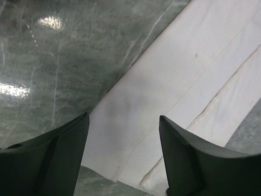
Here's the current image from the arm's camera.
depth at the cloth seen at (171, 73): 23.5 cm
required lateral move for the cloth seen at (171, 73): right
